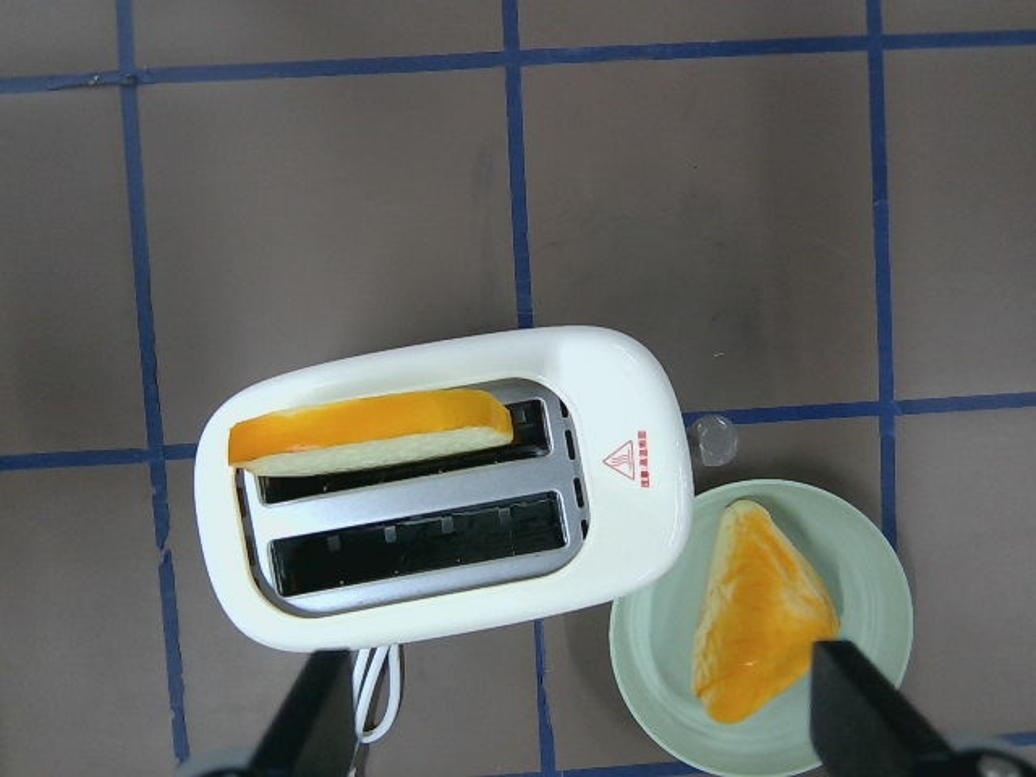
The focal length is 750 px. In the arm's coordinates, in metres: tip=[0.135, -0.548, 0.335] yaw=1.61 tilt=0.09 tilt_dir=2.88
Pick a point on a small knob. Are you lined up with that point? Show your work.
Small knob: pixel (713, 436)
Spot straight below the gripper: (537, 509)
Offset right in the picture ≈ 0.084 m
Offset up in the picture ≈ 0.034 m
Picture right, in the arm's axes = (cos(yaw), sin(yaw)) = (cos(1.61), sin(1.61)) = (-0.039, 0.999)
Picture up, in the arm's axes = (-sin(yaw), cos(yaw)) = (-0.999, -0.039)
Move = offset right · picture right + offset up · picture up = 0.084 · (-0.039, 0.999) + 0.034 · (-0.999, -0.039) = (-0.037, 0.083) m
New position = tip + move = (0.135, -0.548) + (-0.037, 0.083) = (0.098, -0.465) m
Length of the move = √((-0.037)² + 0.083²) = 0.091 m
Lined up (within 0.02 m)? 0.091 ≥ 0.02, so no
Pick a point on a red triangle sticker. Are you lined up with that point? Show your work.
Red triangle sticker: pixel (620, 460)
Spot straight below the gripper: (537, 509)
Offset right in the picture ≈ 0.036 m
Offset up in the picture ≈ 0.026 m
Picture right, in the arm's axes = (cos(yaw), sin(yaw)) = (cos(1.61), sin(1.61)) = (-0.039, 0.999)
Picture up, in the arm's axes = (-sin(yaw), cos(yaw)) = (-0.999, -0.039)
Move = offset right · picture right + offset up · picture up = 0.036 · (-0.039, 0.999) + 0.026 · (-0.999, -0.039) = (-0.027, 0.035) m
New position = tip + move = (0.135, -0.548) + (-0.027, 0.035) = (0.108, -0.513) m
Length of the move = √((-0.027)² + 0.035²) = 0.044 m
Lined up (within 0.02 m)? 0.044 ≥ 0.02, so no
